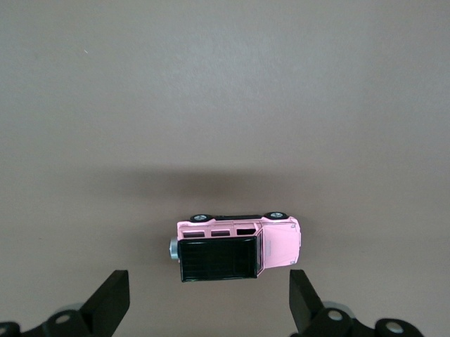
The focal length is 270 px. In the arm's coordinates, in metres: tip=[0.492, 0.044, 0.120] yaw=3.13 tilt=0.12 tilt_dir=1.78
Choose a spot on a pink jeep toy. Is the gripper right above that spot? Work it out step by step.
Pink jeep toy: pixel (237, 244)
Where the gripper would land: (214, 205)
Gap right in the picture ≈ 0.021 m
Gap up in the picture ≈ -0.022 m
Picture right, in the arm's axes = (cos(yaw), sin(yaw)) = (cos(3.13), sin(3.13)) = (-1.000, 0.012)
Picture up, in the arm's axes = (-sin(yaw), cos(yaw)) = (-0.012, -1.000)
Move = gap right × picture right + gap up × picture up = 0.021 × (-1.000, 0.012) + (-0.022) × (-0.012, -1.000) = (-0.021, 0.022) m
New position = tip + move = (0.492, 0.044) + (-0.021, 0.022) = (0.471, 0.066) m
Length of the move = √((-0.021)² + 0.022²) = 0.030 m
Lined up (within 0.02 m)? 0.030 ≥ 0.02, so no
